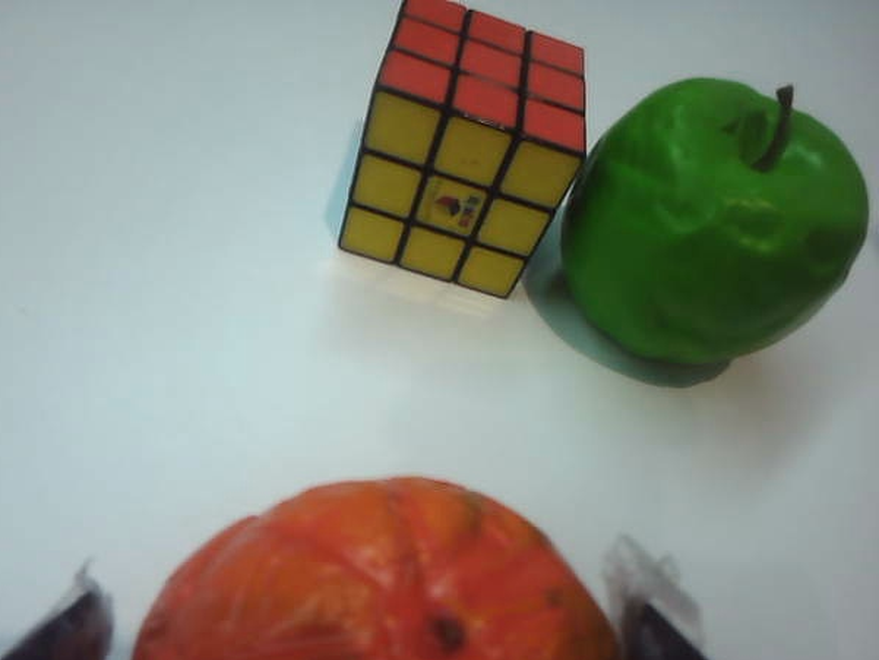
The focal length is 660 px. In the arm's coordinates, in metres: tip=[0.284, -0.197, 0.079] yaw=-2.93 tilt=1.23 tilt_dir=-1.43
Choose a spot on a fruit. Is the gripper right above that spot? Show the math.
Fruit: pixel (383, 593)
Going straight down, the gripper lands at: (358, 619)
Error right in the picture ≈ 0.002 m
Error up in the picture ≈ 0.001 m
Picture right, in the arm's axes = (cos(yaw), sin(yaw)) = (cos(-2.93), sin(-2.93)) = (-0.978, -0.210)
Picture up, in the arm's axes = (-sin(yaw), cos(yaw)) = (0.210, -0.978)
Move = error right × picture right + error up × picture up = 0.002 × (-0.978, -0.210) + 0.001 × (0.210, -0.978) = (-0.002, -0.001) m
New position = tip + move = (0.284, -0.197) + (-0.002, -0.001) = (0.282, -0.198) m
Distance to move = √((-0.002)² + (-0.001)²) = 0.002 m
Lined up (within 0.02 m)? 0.002 < 0.02, so yes
